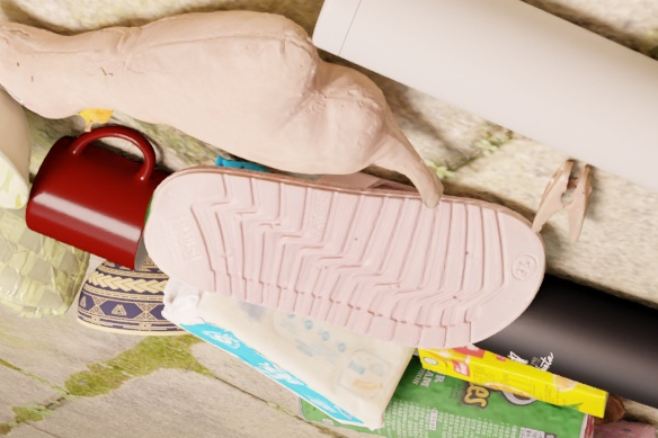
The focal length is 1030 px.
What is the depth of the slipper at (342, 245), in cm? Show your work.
Edges: (142, 235), (540, 286)
True size across the line of sight ≈ 24.6 cm
Size in the image = sqrt((540 - 142)^2 + (286 - 235)^2) = 401 px
Depth = focal length * true size / size in the image = 1030 * 24.6 / 401 = 63.2 cm
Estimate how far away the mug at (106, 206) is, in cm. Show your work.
Edges: (118, 124), (83, 250)
True size across the line of sight ≈ 9.3 cm
Size in the image = sqrt((118 - 83)^2 + (250 - 124)^2) = 131 px
Depth = focal length * true size / size in the image = 1030 * 9.3 / 131 = 73.1 cm
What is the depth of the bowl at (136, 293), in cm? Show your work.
Edges: (88, 272), (182, 333)
True size across the line of sight ≈ 9.5 cm
Size in the image = sqrt((182 - 88)^2 + (333 - 272)^2) = 112 px
Depth = focal length * true size / size in the image = 1030 * 9.5 / 112 = 87.4 cm
